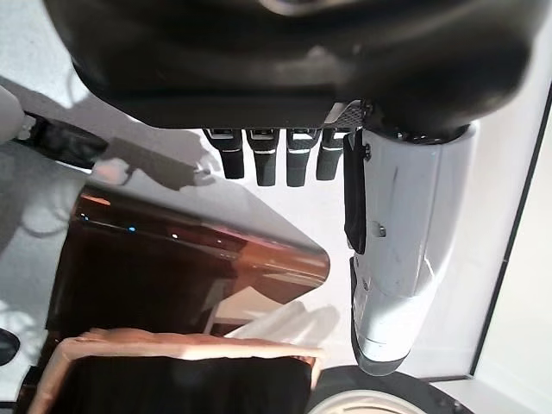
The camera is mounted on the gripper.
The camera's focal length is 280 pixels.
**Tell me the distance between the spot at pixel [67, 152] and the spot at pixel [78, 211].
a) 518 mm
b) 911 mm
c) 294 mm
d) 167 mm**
c)

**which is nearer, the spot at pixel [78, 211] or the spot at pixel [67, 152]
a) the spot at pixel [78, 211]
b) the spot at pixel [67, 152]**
a)

